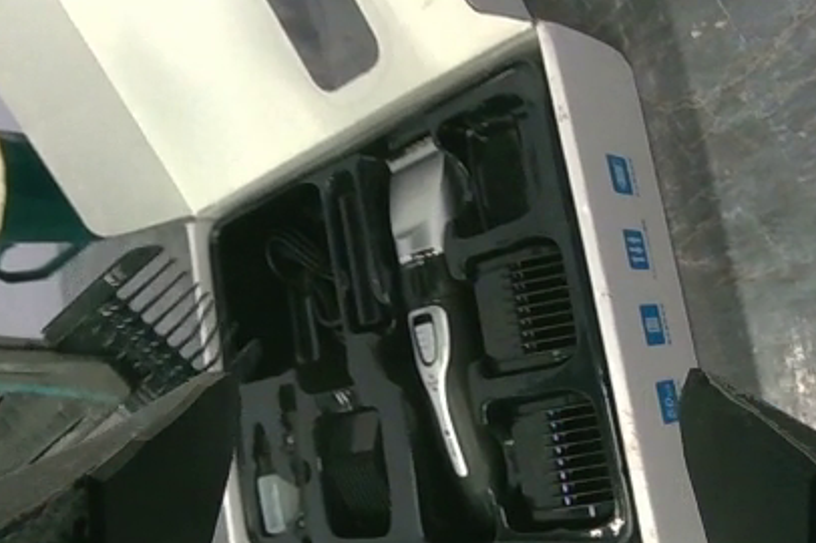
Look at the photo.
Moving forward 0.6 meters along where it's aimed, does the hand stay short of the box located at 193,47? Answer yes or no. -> no
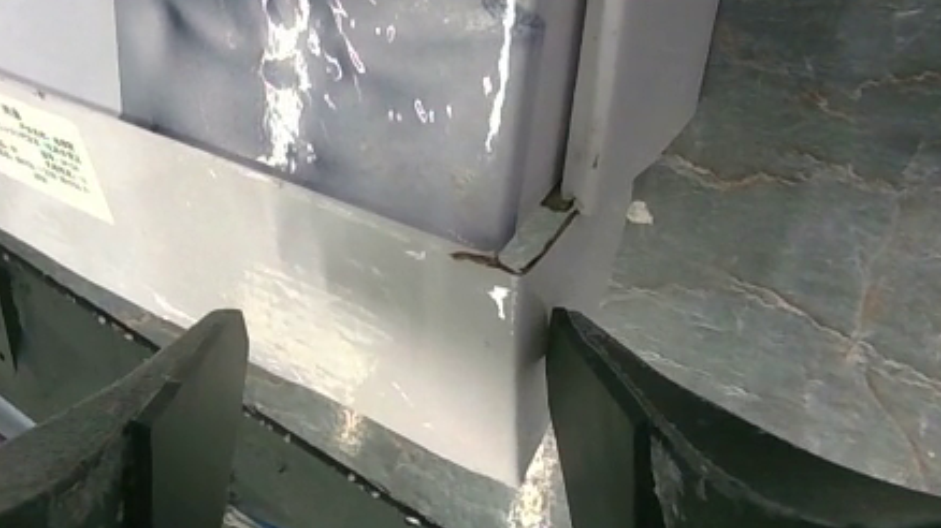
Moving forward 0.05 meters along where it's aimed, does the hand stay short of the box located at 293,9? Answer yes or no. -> no
